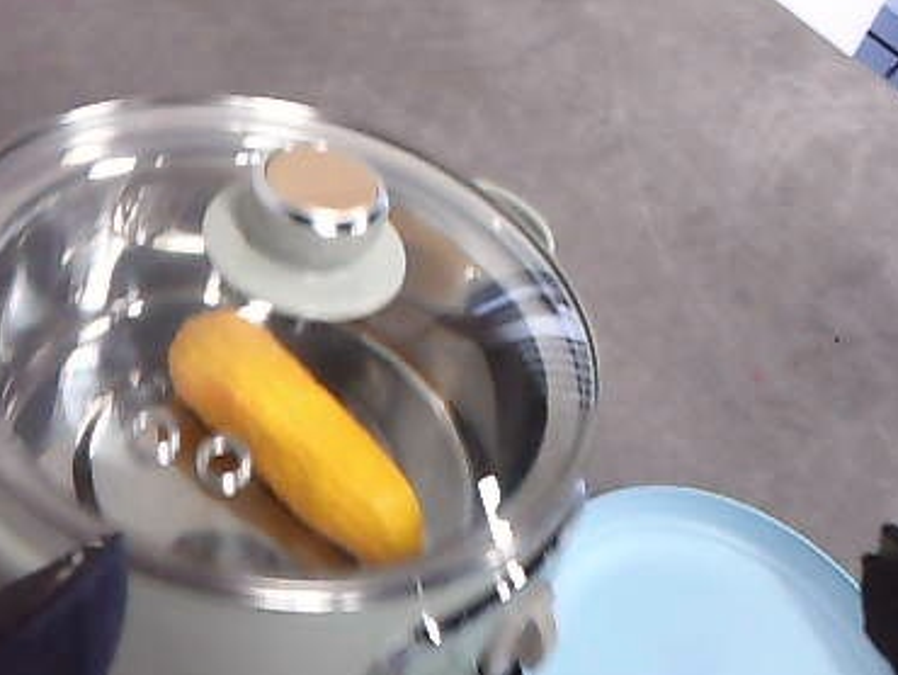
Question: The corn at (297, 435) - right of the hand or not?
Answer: no

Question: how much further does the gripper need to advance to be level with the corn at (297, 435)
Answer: 0.280 metres

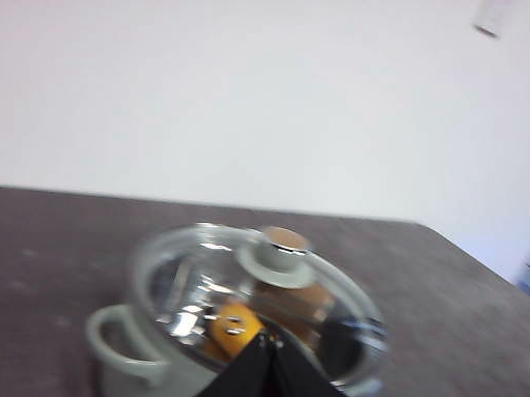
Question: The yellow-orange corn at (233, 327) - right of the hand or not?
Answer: no

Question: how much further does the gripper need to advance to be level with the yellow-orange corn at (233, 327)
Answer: 0.207 metres

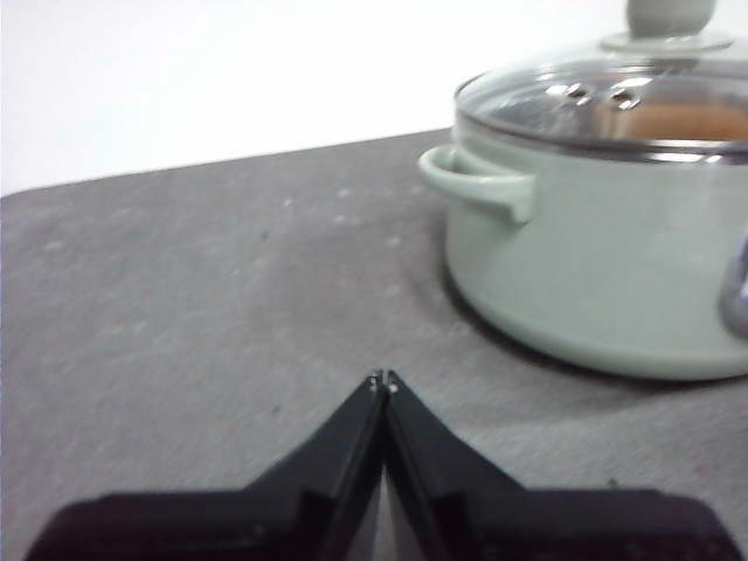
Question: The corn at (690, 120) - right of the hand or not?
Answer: yes

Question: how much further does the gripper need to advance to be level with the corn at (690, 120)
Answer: 0.265 metres

